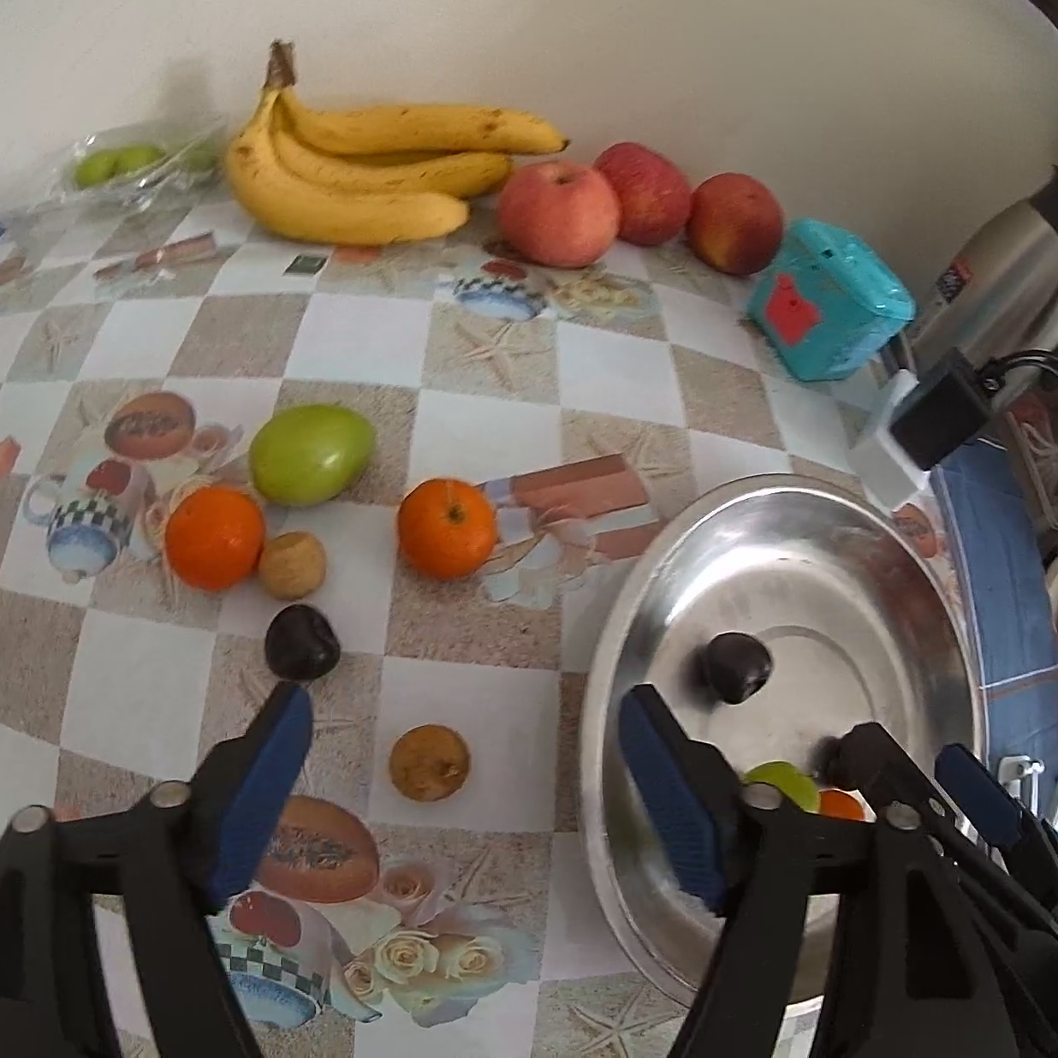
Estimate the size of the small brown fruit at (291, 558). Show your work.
True span ≈ 2.4 cm
Edges: (291, 532), (291, 599)
Span in the image = 599 - 532 = 67 px
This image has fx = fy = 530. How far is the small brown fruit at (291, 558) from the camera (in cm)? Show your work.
Distance from the camera = focal length * true span / span in the image = 530 * 2.4 / 67 = 19.0 cm
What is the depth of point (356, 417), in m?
0.200
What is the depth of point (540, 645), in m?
0.197
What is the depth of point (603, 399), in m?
0.245
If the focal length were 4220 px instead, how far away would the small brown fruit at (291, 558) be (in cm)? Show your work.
Distance from the camera = focal length * true span / span in the image = 4220 * 2.4 / 67 = 151.2 cm
